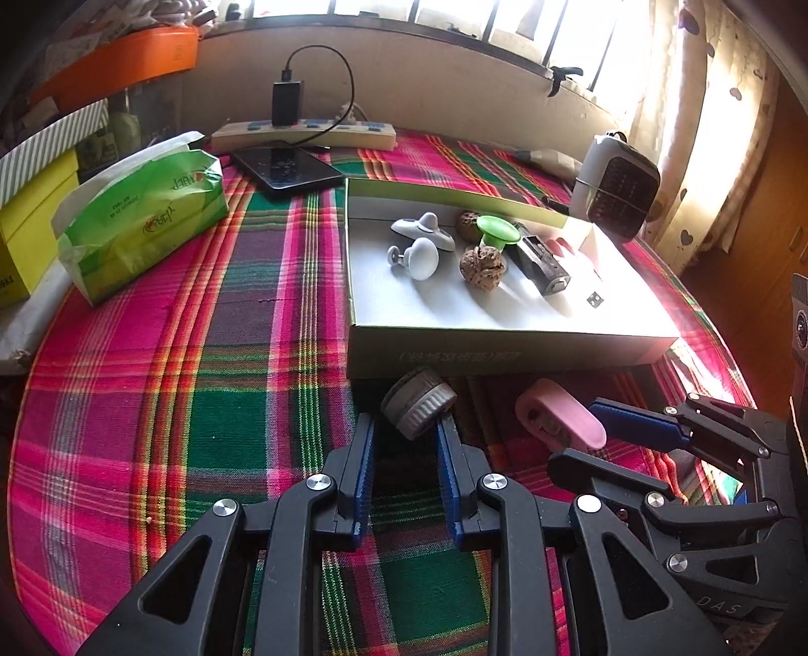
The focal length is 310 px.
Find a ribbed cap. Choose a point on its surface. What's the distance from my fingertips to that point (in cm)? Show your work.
Where the fingertips would meet: at (402, 424), depth ≈ 13.1 cm
Ribbed cap: at (418, 400), depth ≈ 11.6 cm
Ahead = object depth - fingertip depth = 11.6 - 13.1 = -1.5 cm
Right of the fingertips ≈ 0.6 cm
Down from the fingertips ≈ -1.3 cm
Straight-line distance = √(ahead² + right² + down²) = √((-1.5)² + 0.6² + (-1.3)²) = 2.1 cm
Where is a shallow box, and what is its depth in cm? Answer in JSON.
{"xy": [505, 347], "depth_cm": 13.7}
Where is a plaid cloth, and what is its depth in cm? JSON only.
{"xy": [201, 403], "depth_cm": 11.8}
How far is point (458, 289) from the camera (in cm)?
19.5
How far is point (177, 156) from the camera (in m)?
0.16
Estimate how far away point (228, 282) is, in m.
0.17
